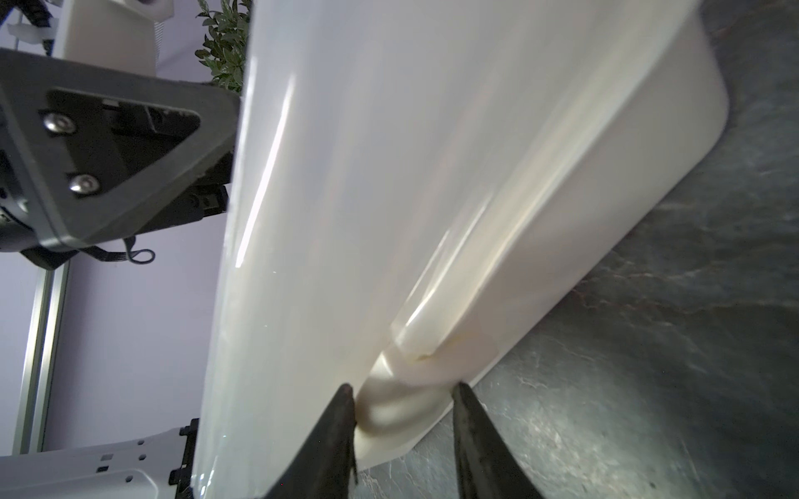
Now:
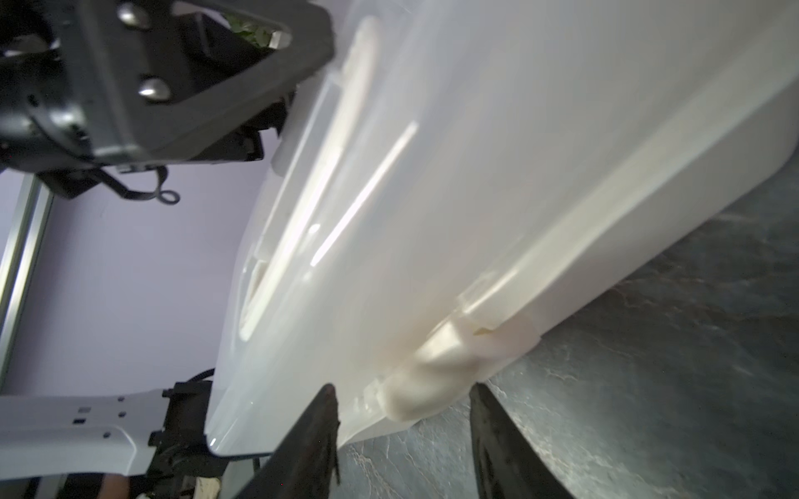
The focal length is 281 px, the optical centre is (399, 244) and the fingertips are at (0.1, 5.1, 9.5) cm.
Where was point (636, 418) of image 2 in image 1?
[603, 425]
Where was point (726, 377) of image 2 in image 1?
[681, 375]
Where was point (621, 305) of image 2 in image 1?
[580, 306]
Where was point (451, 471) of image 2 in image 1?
[446, 489]
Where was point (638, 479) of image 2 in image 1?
[610, 489]
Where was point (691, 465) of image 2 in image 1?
[657, 472]
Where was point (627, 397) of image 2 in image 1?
[593, 403]
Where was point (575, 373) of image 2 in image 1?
[545, 381]
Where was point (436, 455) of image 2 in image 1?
[431, 472]
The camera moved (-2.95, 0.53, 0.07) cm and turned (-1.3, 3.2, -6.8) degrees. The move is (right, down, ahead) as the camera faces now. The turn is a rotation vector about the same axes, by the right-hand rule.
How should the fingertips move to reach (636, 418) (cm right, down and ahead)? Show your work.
In image 1: (603, 425)
Lens distortion: small
Without the rotation = (603, 425) rotated by (1.3, -3.2, 6.8) degrees = (556, 431)
Disparity in x = 556 - 636 = -80 px
Pixels from centre = 556 - 399 = 157 px
Depth = (focal length × move right - pixels from centre × move ahead) / disparity = (281 × (-2.95) - 157 × 0.07) / (-80) = (-828.95 - 10.99) / (-80) = -839.94 / (-80) = 10.5 cm
Right of the camera ≈ 8.9 cm
Down from the camera ≈ 6.1 cm
From the fingertips = (right, down, depth) - fingertips = (8.9, 6.1, 10.5) - (0.1, 5.1, 9.5) = (8.8, 1.0, 1.0) cm
Between the fingers? no
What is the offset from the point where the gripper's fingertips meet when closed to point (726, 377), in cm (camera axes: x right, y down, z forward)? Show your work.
In image 1: (681, 375)
Lens distortion: small
Without the rotation = (681, 375) rotated by (1.3, -3.2, 6.8) degrees = (633, 391)
Disparity in x = 633 - 726 = -93 px
Pixels from centre = 633 - 399 = 234 px
Depth = (focal length × move right - pixels from centre × move ahead) / disparity = (281 × (-2.95) - 234 × 0.07) / (-93) = (-828.95 - 16.38) / (-93) = -845.33 / (-93) = 9.1 cm
Right of the camera ≈ 10.6 cm
Down from the camera ≈ 4.1 cm
From the fingertips = (right, down, depth) - fingertips = (10.6, 4.1, 9.1) - (0.1, 5.1, 9.5) = (10.5, -1.0, -0.4) cm
Between the fingers? no
